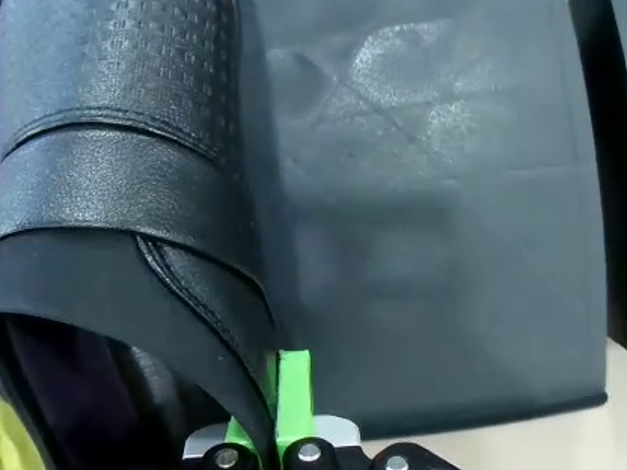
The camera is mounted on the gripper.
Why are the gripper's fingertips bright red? They aren't red; the fingertips are bright green.
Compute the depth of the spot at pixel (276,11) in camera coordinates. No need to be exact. From the lens, the spot at pixel (276,11) is about 0.21 meters away.
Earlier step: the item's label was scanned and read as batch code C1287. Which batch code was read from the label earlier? C1287
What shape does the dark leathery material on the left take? It is curled over into a rounded, tube-like arch.
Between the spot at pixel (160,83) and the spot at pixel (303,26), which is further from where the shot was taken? When the spot at pixel (303,26) and the spot at pixel (160,83) are compared by camera distance, the farther is the spot at pixel (303,26).
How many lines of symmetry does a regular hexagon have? A regular hexagon has six lines of symmetry.
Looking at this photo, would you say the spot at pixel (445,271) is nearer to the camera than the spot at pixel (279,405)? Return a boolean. False
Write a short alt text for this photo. A gripper with bright green fingertips holds the edge of a curled, dark leather-like piece beside a flat gray sheet.
